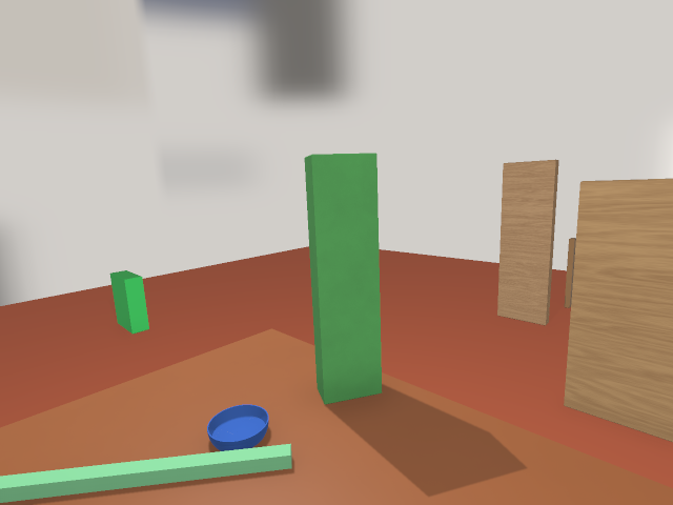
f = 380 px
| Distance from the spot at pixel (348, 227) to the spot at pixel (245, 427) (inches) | 7.8 |
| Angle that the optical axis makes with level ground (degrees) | 10 |
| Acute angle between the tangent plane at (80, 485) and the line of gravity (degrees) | 1 |
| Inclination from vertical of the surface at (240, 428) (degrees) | 90 |
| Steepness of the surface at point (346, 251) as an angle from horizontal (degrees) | 90 |
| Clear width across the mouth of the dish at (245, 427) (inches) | 1.9 |
